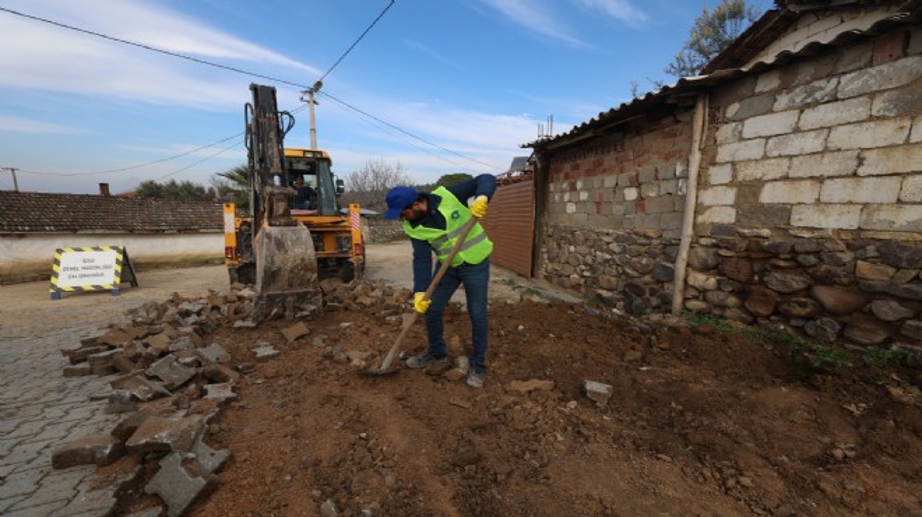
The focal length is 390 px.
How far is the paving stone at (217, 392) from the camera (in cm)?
302.3
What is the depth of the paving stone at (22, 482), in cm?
217.4
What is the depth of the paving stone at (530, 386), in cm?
314.8
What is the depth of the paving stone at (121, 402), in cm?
289.6
